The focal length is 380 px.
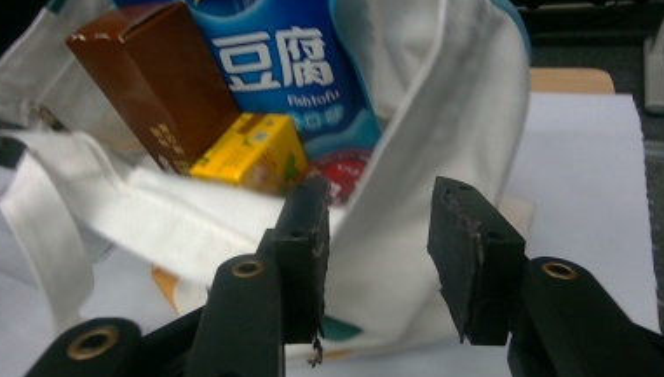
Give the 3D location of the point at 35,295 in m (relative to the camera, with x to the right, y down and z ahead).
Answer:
(-0.266, 0.097, 0.345)

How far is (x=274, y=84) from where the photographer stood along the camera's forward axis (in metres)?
0.250

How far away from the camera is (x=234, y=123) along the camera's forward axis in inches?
10.53

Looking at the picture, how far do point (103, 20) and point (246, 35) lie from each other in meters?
0.086

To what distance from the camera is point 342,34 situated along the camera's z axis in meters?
0.226

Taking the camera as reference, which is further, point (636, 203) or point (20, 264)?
point (20, 264)

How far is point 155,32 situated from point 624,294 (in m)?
0.318

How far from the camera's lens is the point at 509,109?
180 mm

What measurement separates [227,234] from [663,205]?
1211mm

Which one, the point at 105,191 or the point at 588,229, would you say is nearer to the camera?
the point at 105,191

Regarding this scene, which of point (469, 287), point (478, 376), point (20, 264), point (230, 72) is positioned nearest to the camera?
point (469, 287)

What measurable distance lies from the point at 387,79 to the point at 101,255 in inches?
12.11

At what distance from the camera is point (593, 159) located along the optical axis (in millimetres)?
307

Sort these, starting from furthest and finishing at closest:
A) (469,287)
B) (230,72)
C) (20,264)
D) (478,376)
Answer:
(20,264) > (230,72) > (478,376) > (469,287)

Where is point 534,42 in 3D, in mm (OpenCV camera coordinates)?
(907, -653, 1669)

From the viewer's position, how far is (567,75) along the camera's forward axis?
43.4 cm

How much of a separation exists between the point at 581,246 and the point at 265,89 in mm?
241

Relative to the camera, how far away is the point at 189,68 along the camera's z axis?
0.233m

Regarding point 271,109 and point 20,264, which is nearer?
point 271,109

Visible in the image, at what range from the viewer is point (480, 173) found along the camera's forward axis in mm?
186

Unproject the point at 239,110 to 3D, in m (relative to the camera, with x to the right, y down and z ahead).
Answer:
(-0.065, -0.055, 0.271)

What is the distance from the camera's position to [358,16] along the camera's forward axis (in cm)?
22.0

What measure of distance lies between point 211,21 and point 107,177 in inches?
4.49
